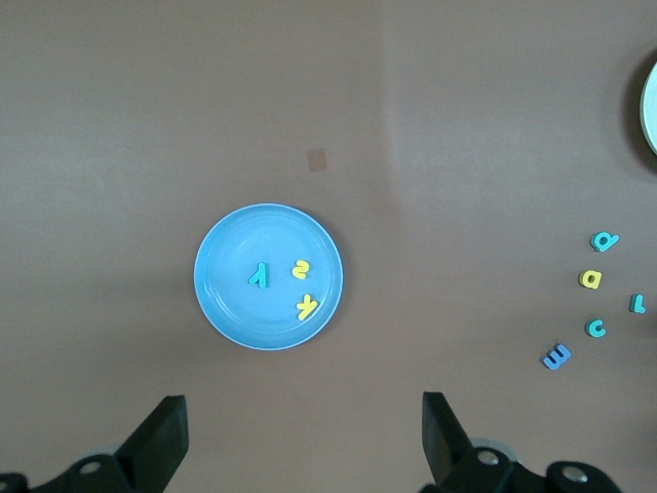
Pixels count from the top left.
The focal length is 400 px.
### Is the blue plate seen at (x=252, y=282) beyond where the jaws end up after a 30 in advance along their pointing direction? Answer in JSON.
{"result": false}

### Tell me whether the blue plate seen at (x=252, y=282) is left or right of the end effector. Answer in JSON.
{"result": "left"}

